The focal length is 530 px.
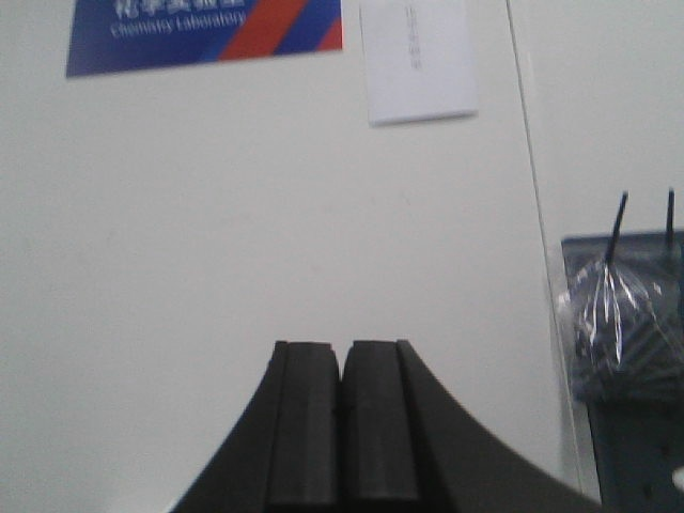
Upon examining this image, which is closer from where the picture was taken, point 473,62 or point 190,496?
point 190,496

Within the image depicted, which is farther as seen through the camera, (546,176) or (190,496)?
(546,176)

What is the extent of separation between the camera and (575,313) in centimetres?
84.6

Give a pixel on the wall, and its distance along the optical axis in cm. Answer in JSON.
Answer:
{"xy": [161, 214], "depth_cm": 101.7}

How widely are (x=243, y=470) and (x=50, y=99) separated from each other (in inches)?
48.28

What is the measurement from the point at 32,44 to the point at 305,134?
0.635 m

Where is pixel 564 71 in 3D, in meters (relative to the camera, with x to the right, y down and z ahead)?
(0.419, -0.317, 0.997)

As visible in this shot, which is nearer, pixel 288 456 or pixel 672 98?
pixel 288 456

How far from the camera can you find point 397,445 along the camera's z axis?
8.1 centimetres

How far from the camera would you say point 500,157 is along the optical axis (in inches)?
38.25

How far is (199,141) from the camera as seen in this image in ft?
3.424

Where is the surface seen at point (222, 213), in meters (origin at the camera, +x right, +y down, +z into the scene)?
(-0.224, -0.051, 1.004)

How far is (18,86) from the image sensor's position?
1.116 m

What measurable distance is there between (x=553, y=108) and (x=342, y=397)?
3.312 feet

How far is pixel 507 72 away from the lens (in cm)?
101.2

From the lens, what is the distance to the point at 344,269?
0.953 meters

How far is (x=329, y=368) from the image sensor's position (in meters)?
0.097

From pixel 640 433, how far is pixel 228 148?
851 millimetres
